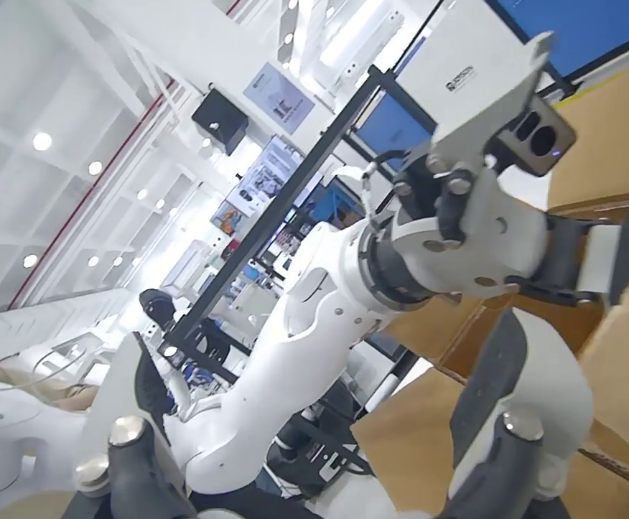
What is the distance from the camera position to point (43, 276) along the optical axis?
521.2 centimetres

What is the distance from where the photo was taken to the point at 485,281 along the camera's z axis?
18.8 centimetres

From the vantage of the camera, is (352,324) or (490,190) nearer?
(490,190)

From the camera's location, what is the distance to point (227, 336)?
176.5 centimetres

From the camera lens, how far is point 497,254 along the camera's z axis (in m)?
0.17

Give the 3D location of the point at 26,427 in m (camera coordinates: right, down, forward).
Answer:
(-0.314, 0.183, 0.364)

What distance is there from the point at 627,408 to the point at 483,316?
0.901ft

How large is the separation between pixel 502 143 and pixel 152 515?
0.25 metres

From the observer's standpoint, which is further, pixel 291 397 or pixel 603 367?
pixel 291 397

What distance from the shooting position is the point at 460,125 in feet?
0.41

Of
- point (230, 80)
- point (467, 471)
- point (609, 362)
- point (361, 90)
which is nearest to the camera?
point (467, 471)

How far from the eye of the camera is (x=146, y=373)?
0.10 m

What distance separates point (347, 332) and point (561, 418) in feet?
0.73

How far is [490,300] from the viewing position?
39.6cm

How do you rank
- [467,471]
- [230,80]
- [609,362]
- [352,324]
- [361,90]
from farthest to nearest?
[230,80] > [361,90] > [352,324] > [609,362] > [467,471]

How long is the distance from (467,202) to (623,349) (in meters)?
0.09

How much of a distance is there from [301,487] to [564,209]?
5.307ft

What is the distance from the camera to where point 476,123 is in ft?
0.40

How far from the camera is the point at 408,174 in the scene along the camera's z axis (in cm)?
16.0

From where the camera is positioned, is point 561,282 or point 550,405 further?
point 561,282

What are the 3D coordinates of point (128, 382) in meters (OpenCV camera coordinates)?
(-0.051, 0.034, 0.093)

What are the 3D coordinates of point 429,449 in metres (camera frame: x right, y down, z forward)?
(0.102, 0.175, 0.299)

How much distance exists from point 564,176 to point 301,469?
156.8cm
